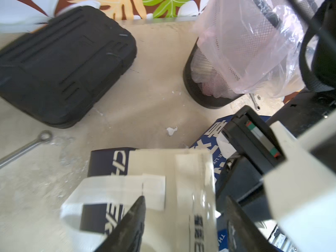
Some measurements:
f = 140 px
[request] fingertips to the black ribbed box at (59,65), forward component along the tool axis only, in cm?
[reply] 20.5 centimetres.
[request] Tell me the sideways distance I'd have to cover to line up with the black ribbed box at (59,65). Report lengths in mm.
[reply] 224 millimetres left.
